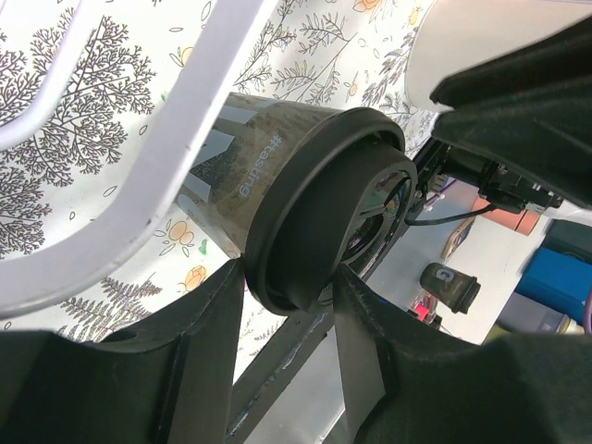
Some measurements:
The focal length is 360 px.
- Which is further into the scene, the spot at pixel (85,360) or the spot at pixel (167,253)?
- The spot at pixel (167,253)
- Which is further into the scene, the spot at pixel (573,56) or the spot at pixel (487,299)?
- The spot at pixel (487,299)
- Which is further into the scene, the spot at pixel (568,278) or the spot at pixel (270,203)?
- The spot at pixel (568,278)
